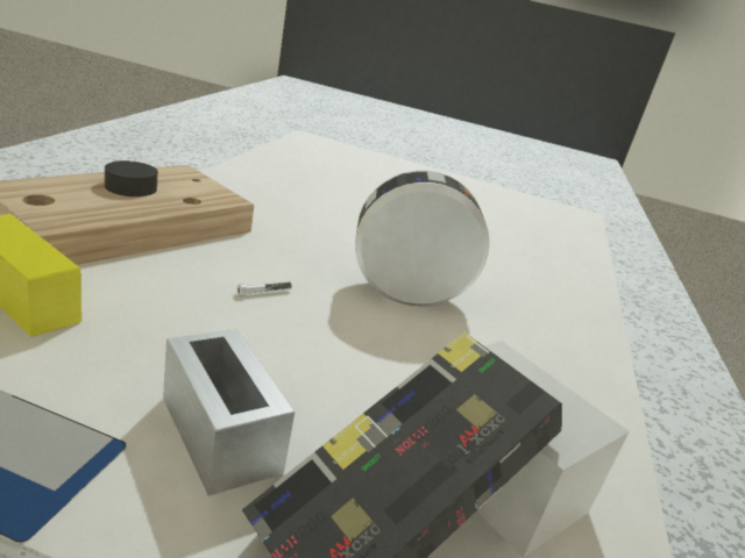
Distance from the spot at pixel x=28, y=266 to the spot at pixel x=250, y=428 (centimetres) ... 15
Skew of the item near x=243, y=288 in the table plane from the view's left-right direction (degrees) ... 31
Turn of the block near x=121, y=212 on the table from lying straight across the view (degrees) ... 47
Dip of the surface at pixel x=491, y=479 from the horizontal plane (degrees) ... 90
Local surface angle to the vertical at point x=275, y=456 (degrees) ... 0
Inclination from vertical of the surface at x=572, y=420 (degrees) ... 90
